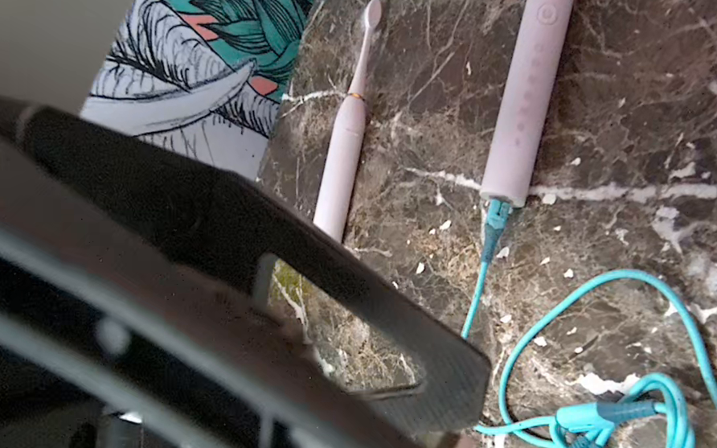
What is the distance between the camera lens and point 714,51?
0.225m

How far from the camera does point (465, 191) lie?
32.6 centimetres

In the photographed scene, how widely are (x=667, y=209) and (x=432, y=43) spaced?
0.728 feet

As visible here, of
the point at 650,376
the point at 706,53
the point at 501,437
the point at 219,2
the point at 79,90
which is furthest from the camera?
the point at 219,2

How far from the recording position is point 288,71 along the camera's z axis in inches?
25.47

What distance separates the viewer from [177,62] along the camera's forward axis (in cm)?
59.3

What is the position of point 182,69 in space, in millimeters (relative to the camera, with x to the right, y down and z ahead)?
(-172, -136, 597)

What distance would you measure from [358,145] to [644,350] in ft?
0.872

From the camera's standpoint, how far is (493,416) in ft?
0.855

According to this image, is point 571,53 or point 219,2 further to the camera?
point 219,2

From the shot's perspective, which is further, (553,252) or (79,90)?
(553,252)

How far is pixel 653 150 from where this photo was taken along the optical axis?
0.234m

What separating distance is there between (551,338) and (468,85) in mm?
168

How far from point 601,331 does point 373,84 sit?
0.280 metres

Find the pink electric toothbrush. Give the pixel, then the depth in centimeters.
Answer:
(534, 62), 28.3 centimeters

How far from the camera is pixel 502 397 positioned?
0.842 ft

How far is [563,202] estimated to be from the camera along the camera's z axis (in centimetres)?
26.6

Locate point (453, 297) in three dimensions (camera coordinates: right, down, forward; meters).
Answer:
(0.056, 0.041, 0.309)

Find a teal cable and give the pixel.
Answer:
[703,359]
